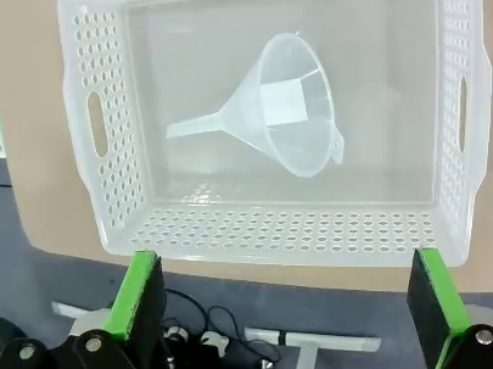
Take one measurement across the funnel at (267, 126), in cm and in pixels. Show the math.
True size: about 9.4 cm
Opposite edges: (236, 89), (310, 176)
Apparent size = sqrt((310 - 236)^2 + (176 - 89)^2) = 114 px
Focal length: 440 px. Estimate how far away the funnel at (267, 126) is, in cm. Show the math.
Depth = focal length * true size / apparent size = 440 * 9.4 / 114 = 36.3 cm
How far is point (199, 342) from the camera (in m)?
1.505
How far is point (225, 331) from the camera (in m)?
1.508
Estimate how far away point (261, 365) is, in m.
1.493
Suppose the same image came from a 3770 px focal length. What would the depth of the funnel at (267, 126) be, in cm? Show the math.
Depth = focal length * true size / apparent size = 3770 * 9.4 / 114 = 310.9 cm
